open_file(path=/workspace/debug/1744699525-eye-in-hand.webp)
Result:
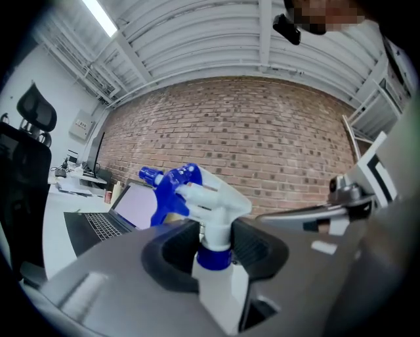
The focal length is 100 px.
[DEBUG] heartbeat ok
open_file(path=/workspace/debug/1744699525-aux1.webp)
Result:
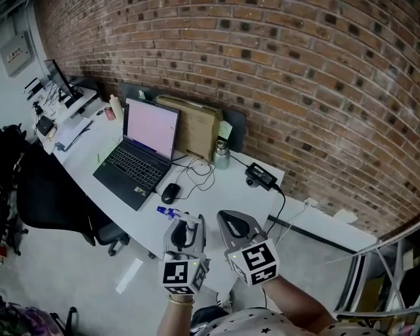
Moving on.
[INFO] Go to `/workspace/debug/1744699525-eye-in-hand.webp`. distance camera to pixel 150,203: 40.5 cm
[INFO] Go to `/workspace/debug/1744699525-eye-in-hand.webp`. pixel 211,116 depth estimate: 81.2 cm
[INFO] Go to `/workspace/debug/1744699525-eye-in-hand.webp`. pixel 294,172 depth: 55.7 cm
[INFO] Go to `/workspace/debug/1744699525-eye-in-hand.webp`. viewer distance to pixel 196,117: 84.0 cm
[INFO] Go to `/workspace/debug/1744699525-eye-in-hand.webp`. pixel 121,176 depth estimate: 82.3 cm
